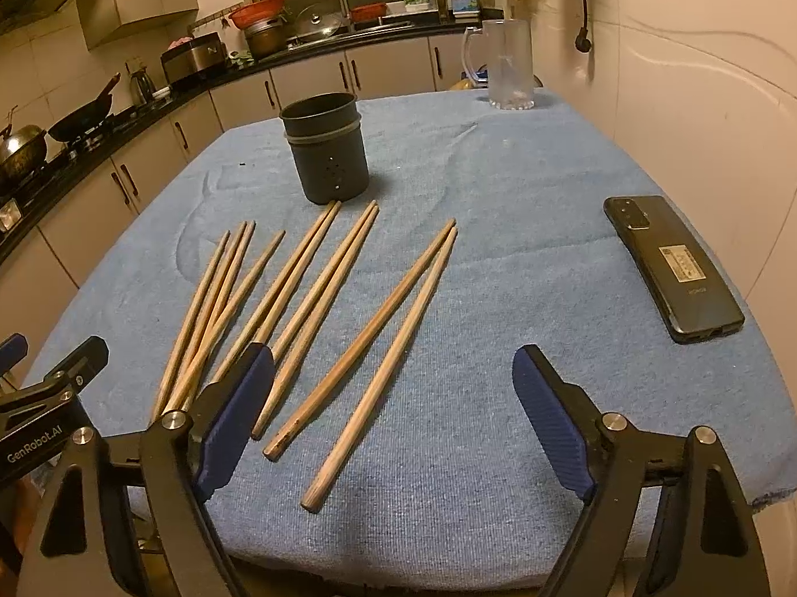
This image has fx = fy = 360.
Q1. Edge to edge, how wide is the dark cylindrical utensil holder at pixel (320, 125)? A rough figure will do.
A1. Approximately 7 centimetres

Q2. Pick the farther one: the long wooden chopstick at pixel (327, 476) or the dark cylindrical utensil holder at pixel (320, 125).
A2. The dark cylindrical utensil holder

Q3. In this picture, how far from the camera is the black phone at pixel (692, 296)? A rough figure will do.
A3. Approximately 18 centimetres

